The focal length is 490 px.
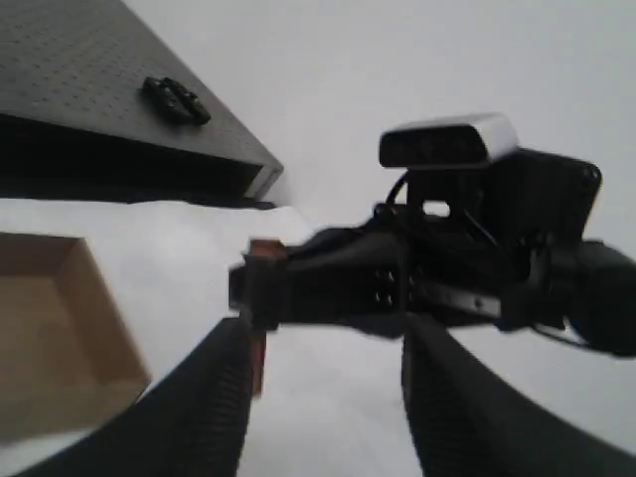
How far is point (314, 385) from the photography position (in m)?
0.566

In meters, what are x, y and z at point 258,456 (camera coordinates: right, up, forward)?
(-0.052, -0.208, 0.430)

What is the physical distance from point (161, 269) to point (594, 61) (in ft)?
2.045

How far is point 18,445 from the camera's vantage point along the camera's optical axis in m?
0.300

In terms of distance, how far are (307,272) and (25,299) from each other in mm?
279

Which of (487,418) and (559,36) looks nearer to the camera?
(487,418)

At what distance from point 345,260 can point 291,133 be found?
0.677m

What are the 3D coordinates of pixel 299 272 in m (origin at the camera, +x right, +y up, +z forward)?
(-0.010, -0.028, 0.247)

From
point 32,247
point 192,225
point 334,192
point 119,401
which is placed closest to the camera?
point 119,401

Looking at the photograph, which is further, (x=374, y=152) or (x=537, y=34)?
(x=374, y=152)

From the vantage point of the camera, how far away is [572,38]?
0.680 metres

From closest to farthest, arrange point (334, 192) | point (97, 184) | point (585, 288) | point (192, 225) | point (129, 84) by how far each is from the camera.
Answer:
point (585, 288) → point (97, 184) → point (192, 225) → point (129, 84) → point (334, 192)

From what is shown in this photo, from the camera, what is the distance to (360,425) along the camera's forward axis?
0.558 metres

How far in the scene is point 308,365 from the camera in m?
0.590

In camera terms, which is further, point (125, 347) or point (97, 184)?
point (97, 184)

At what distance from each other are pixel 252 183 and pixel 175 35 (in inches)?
15.90

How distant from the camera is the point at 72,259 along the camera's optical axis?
41.1 cm

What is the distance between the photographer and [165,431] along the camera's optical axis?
7.1cm

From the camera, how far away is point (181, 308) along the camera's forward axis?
521mm

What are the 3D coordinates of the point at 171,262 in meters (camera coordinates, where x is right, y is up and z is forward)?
(-0.172, -0.054, 0.576)

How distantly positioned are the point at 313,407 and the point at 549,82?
21.24 inches

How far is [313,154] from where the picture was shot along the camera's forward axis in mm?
881

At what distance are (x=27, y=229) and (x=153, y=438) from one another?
0.475 metres
